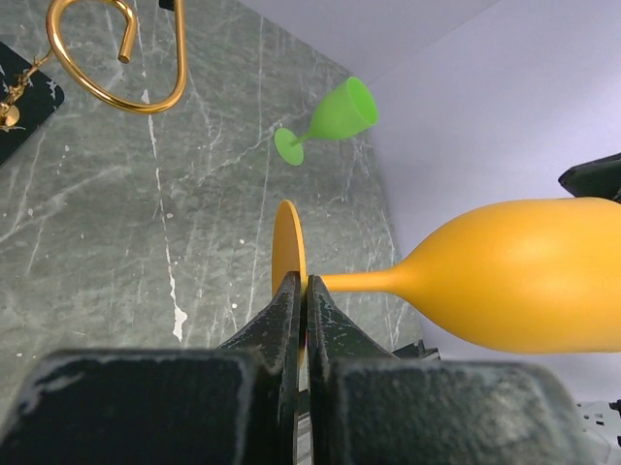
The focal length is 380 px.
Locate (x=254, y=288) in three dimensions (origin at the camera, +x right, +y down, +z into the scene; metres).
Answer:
(-0.077, 0.075, 0.535)

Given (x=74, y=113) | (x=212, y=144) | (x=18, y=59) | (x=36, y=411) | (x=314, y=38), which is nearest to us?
(x=36, y=411)

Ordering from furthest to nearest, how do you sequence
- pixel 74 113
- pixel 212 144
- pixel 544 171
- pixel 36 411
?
pixel 544 171
pixel 212 144
pixel 74 113
pixel 36 411

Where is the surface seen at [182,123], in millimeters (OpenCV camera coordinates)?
(-176, -155, 527)

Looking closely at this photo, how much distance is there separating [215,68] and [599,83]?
0.700 m

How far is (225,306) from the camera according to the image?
490mm

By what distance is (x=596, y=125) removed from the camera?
70.4 cm

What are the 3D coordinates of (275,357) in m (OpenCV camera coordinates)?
(-0.007, 0.023, 0.072)

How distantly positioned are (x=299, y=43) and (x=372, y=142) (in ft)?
0.973

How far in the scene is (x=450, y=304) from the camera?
16.8 centimetres

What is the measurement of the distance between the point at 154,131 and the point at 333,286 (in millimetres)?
416

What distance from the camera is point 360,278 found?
0.558ft

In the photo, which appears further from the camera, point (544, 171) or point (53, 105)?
point (544, 171)

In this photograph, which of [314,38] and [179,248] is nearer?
[179,248]

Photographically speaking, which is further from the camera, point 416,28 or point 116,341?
point 416,28

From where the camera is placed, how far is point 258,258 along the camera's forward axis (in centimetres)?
55.7

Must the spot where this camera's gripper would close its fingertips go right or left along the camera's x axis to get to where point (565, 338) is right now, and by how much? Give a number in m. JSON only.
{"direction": "right", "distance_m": 0.110}

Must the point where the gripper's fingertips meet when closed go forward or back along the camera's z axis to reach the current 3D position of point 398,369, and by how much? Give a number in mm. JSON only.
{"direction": "back", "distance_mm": 116}

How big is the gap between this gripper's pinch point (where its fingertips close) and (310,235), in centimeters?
51.6

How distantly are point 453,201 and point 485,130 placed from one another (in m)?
0.170

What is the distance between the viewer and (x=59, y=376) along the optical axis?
3.2 centimetres

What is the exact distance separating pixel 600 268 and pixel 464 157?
762 millimetres

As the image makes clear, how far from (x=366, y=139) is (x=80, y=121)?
67.7 cm

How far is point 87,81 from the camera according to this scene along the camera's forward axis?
143mm

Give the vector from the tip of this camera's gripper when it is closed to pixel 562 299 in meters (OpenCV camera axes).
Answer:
(0.104, 0.008, 0.007)

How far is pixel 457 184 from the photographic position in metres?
0.868

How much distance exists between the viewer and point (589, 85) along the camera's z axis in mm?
713
